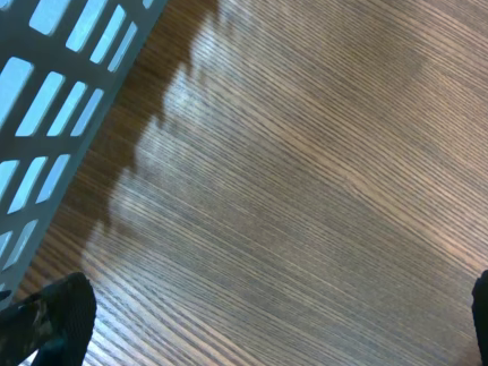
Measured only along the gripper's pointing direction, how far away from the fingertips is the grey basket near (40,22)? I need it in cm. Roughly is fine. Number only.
7
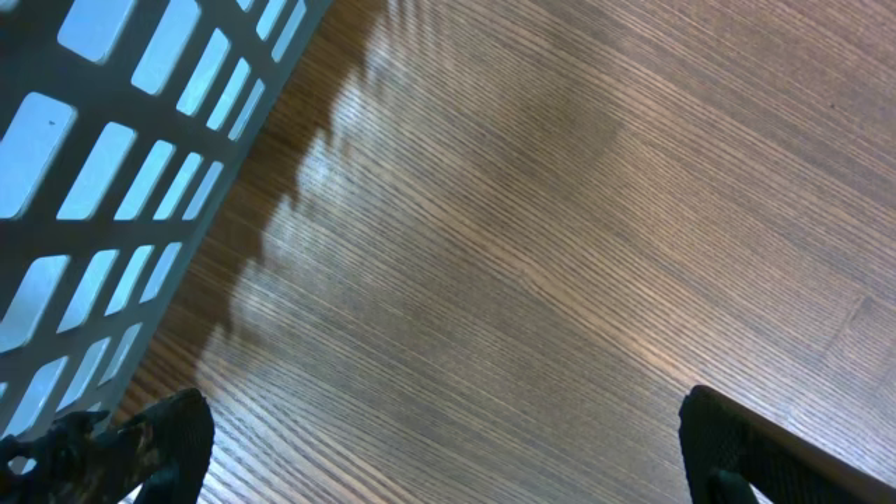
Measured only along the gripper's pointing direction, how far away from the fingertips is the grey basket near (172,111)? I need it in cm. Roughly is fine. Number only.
9
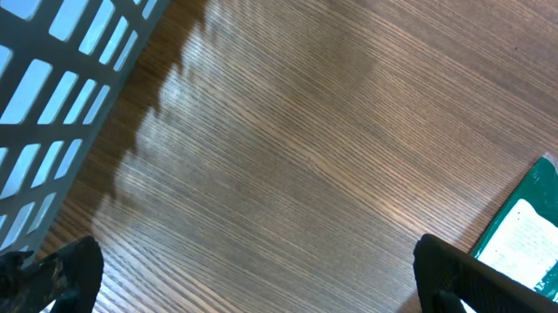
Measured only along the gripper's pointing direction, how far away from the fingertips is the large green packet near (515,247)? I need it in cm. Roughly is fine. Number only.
11
